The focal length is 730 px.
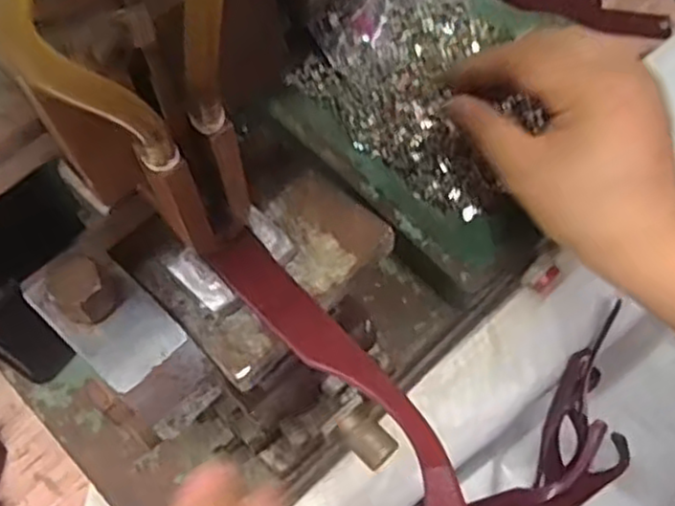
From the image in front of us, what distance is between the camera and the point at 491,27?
1.460ft

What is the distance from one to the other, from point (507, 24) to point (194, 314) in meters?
0.29

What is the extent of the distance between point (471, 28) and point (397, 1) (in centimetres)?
4.6

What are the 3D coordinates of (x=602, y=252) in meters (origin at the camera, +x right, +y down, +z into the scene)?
(0.121, 0.000, 0.341)

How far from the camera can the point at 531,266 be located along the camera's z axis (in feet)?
1.39

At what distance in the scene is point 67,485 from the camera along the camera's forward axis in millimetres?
401

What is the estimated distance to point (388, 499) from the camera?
40.4 centimetres

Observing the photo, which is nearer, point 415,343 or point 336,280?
point 336,280

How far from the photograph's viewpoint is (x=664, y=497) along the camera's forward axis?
0.52 m

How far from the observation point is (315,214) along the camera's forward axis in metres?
0.27

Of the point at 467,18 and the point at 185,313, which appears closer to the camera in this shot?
the point at 185,313

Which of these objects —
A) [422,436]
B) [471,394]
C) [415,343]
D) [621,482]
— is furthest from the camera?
[621,482]

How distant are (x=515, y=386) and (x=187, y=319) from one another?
0.833 ft

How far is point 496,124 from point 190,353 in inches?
7.54

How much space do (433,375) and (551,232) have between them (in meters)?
0.12

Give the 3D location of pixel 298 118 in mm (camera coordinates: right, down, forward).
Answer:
(-23, -75, 420)

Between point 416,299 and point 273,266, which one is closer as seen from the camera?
point 273,266

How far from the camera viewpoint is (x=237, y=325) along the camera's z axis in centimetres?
25.0

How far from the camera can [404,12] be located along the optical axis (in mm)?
435

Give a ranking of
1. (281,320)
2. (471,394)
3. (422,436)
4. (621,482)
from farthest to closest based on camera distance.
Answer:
(621,482), (471,394), (281,320), (422,436)

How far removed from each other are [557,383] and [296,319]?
279 mm

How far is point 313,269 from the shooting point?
260mm

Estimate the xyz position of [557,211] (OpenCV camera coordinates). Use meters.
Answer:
(0.101, -0.018, 0.344)
